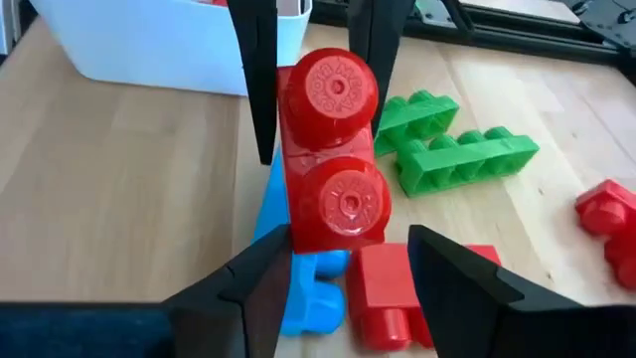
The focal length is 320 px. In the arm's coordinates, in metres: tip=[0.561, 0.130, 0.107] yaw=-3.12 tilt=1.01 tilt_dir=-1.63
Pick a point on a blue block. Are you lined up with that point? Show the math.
Blue block: at (314, 308)
Where the gripper would land if lowered straight down: (350, 234)
Offset right in the image ≈ -0.003 m
Offset up in the image ≈ -0.005 m
Image right, in the arm's axes = (cos(yaw), sin(yaw)) = (cos(-3.12), sin(-3.12)) = (-1.000, -0.022)
Image up, in the arm's axes = (-sin(yaw), cos(yaw)) = (0.022, -1.000)
Move = offset right · image right + offset up · image up = -0.003 · (-1.000, -0.022) + (-0.005) · (0.022, -1.000) = (0.003, 0.005) m
Target = tip + move = (0.561, 0.130) + (0.003, 0.005) = (0.564, 0.135) m
Distance to move = √(0.003² + 0.005²) = 0.006 m
Lined up (within 0.02 m)? 0.006 < 0.02, so yes
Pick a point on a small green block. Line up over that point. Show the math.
Small green block: at (489, 155)
Where the gripper would land if lowered straight down: (350, 234)
Offset right in the image ≈ 0.138 m
Offset up in the image ≈ 0.121 m
Image right, in the arm's axes = (cos(yaw), sin(yaw)) = (cos(-3.12), sin(-3.12)) = (-1.000, -0.022)
Image up, in the arm's axes = (-sin(yaw), cos(yaw)) = (0.022, -1.000)
Move = offset right · image right + offset up · image up = 0.138 · (-1.000, -0.022) + 0.121 · (0.022, -1.000) = (-0.135, -0.124) m
Target = tip + move = (0.561, 0.130) + (-0.135, -0.124) = (0.426, 0.006) m
Distance to move = √((-0.135)² + (-0.124)²) = 0.183 m
Lined up before the move (within 0.02 m)? 0.183 ≥ 0.02, so no
